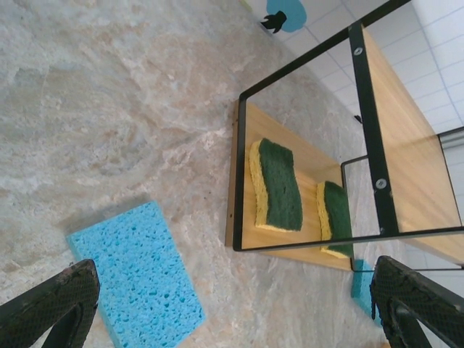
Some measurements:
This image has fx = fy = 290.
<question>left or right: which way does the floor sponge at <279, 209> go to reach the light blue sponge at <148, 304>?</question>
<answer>left</answer>
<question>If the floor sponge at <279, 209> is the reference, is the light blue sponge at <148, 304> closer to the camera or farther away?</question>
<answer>closer</answer>
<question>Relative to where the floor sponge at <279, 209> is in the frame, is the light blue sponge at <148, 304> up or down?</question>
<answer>down</answer>
